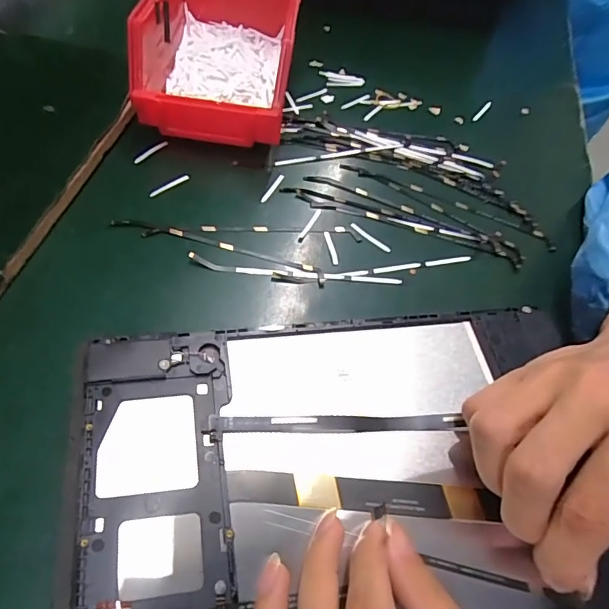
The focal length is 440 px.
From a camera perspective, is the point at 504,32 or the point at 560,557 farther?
the point at 504,32

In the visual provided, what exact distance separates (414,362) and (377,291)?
65mm

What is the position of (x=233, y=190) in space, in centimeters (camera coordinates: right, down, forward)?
(-5.1, -7.9, 31.3)

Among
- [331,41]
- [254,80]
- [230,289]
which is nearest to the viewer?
[230,289]

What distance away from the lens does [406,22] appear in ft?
1.55

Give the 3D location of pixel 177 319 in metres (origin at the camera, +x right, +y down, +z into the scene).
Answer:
(-0.073, 0.009, 0.247)

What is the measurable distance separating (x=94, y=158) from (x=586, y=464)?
31.9 centimetres

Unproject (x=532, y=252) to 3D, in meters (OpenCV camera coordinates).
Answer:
(0.151, -0.033, 0.319)

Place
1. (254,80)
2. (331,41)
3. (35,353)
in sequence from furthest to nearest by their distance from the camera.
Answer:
1. (331,41)
2. (254,80)
3. (35,353)

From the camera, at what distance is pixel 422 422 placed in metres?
0.21

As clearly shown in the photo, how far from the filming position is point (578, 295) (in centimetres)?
27.0

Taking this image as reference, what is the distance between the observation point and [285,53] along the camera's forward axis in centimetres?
29.5

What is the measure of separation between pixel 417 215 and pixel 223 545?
0.25 meters

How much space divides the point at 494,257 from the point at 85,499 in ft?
0.92

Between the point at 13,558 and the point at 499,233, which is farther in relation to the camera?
the point at 499,233

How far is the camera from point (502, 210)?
0.34 m

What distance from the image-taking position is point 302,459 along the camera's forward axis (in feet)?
0.63

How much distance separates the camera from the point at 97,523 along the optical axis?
0.16 meters

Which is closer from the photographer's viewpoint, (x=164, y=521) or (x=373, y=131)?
(x=164, y=521)

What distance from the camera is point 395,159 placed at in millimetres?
353

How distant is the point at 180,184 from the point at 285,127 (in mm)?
105

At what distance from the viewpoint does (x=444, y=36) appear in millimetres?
495

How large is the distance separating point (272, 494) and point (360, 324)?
9.7cm
